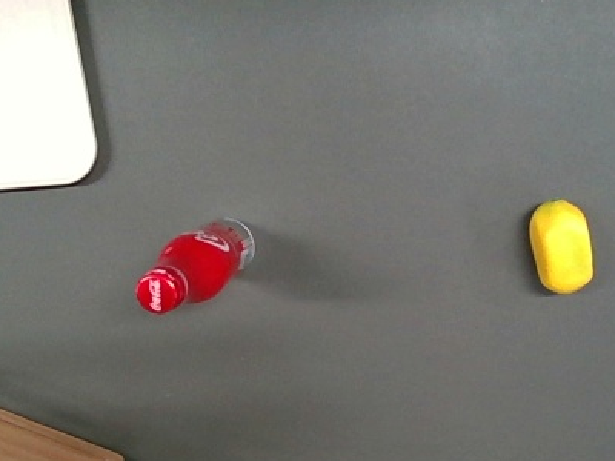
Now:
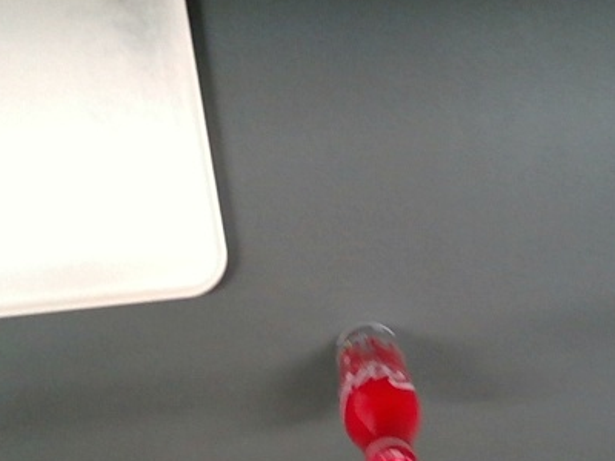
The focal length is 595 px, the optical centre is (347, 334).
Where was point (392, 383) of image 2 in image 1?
[197, 238]
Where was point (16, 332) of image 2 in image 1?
out of view
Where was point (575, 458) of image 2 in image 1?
[429, 365]
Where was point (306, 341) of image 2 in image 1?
[171, 234]
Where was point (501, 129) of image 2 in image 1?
[333, 41]
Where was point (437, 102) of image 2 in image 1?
[274, 15]
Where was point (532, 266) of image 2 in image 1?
[371, 170]
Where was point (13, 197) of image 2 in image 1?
out of view
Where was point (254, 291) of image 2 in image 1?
[124, 184]
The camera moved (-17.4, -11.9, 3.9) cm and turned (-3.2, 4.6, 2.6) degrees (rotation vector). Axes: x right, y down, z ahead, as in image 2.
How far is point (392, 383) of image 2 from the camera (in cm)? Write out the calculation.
Match in image 1: (197, 238)
Lens distortion: small
Without the rotation = (197, 238) rotated by (3.2, -4.6, -2.6) degrees = (138, 209)
Shift in x = 138 - 392 = -254 px
Pixels from centre = 138 - 347 = -209 px
Depth = (focal length * move right - pixels from centre * move ahead) / shift = (595 * (-17.4) - (-209) * 3.9) / (-254) = (-10353 - (-815.1)) / (-254) = -9537.9 / (-254) = 37.6 cm
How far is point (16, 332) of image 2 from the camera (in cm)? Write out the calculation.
Match in image 1: out of view, so can't triangulate
Depth by eye: about 46.0 cm
